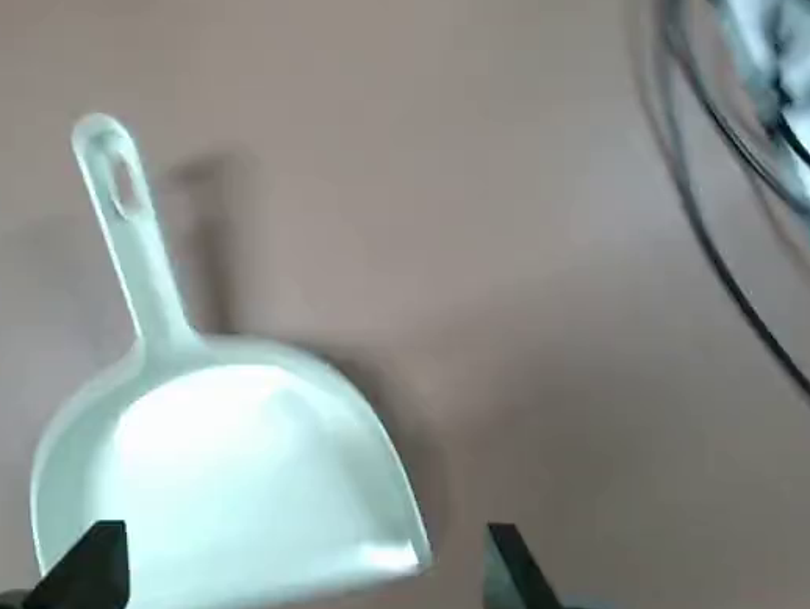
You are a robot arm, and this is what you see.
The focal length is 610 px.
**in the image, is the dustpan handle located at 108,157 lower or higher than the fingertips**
higher

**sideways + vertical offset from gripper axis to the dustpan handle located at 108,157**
left by 12.4 cm / up by 12.5 cm

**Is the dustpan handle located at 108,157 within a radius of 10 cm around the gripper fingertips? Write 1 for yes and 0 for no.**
0

